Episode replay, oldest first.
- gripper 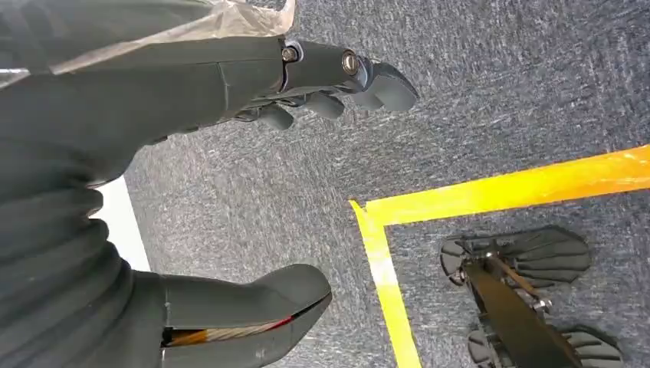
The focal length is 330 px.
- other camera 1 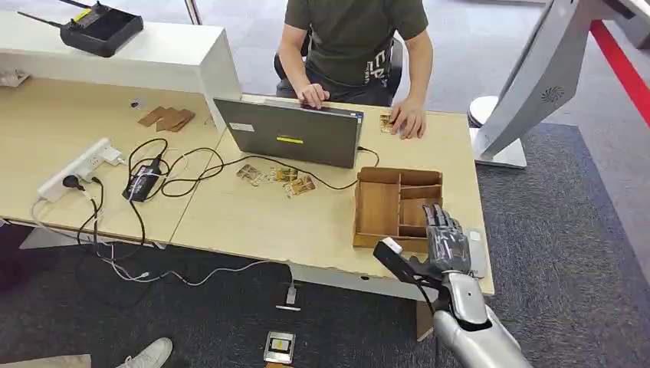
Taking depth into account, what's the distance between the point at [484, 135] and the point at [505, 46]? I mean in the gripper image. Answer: 0.15 m
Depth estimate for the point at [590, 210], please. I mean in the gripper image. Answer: 0.52 m
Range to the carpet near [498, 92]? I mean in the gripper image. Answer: 0.57 m
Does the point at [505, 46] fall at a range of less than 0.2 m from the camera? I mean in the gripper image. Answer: no
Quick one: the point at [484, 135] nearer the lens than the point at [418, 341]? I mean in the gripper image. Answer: yes
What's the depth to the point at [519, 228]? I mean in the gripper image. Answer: 0.59 m
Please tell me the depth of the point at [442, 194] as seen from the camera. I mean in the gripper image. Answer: 0.66 m
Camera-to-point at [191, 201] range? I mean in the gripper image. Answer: 1.21 m
